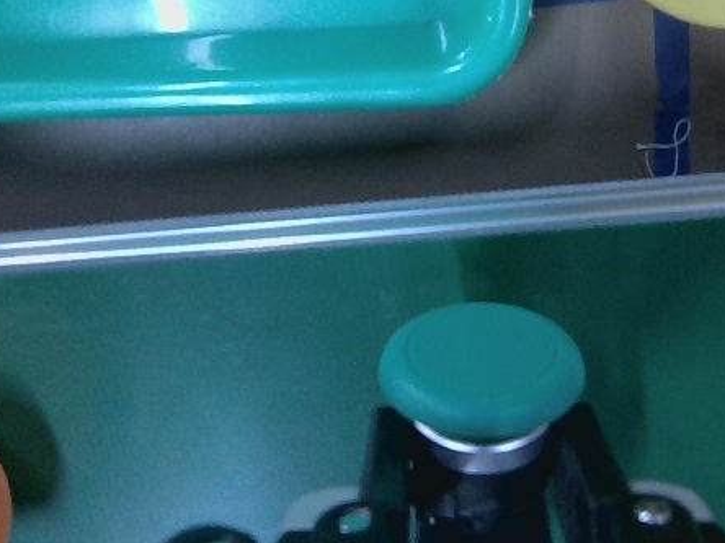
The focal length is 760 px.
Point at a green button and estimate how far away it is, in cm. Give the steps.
Location: (480, 370)
Opposite edges: (379, 372), (583, 372)
Size in pixels = 583 − 379 = 204 px
Physical size ≈ 3.9 cm
Depth = focal length × physical size ÷ size in pixels = 760 × 3.9 ÷ 204 = 14.5 cm
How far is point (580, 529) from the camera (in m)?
0.113
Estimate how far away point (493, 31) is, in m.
0.226
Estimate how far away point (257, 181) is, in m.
0.263
